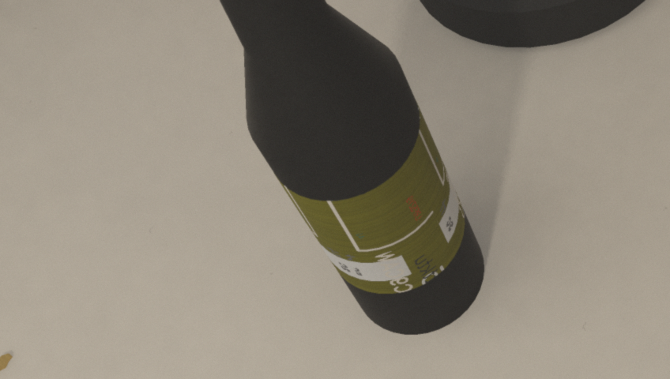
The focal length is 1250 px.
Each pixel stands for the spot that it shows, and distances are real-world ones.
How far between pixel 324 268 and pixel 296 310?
2.4 cm

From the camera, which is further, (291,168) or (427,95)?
(427,95)

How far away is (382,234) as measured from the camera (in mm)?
478

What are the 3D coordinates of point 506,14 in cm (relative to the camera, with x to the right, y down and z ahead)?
(8.0, -8.2, 58.9)

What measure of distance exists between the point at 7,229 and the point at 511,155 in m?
0.265

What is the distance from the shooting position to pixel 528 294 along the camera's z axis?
542 mm

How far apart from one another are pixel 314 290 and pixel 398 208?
0.119 meters

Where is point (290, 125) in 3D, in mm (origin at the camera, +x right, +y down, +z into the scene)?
(-15, -22, 429)

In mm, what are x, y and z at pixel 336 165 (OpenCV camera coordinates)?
(1, -8, 438)

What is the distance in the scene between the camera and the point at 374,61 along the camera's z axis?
433mm

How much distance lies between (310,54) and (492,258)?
18.1 cm

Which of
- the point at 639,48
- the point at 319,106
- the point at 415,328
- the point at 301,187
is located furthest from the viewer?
the point at 639,48

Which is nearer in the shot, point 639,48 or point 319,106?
point 319,106

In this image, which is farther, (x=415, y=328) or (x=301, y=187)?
(x=415, y=328)

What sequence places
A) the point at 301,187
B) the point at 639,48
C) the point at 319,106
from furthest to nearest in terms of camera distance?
the point at 639,48, the point at 301,187, the point at 319,106

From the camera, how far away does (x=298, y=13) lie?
399 millimetres

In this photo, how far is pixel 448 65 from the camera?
622 millimetres

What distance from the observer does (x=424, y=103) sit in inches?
24.16

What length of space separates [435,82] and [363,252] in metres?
0.156

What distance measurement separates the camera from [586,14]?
588 millimetres

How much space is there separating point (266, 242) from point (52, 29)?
216 mm

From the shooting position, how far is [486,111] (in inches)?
23.62

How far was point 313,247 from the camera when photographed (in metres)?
0.589
